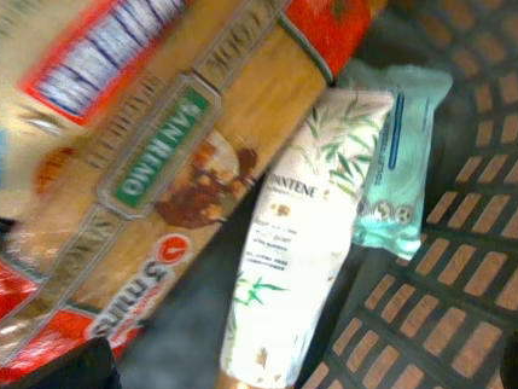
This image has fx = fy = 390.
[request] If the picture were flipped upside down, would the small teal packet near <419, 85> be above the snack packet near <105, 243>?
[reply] no
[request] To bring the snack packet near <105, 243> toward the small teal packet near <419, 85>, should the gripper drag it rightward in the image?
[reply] yes
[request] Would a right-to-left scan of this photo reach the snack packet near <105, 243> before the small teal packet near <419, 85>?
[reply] no
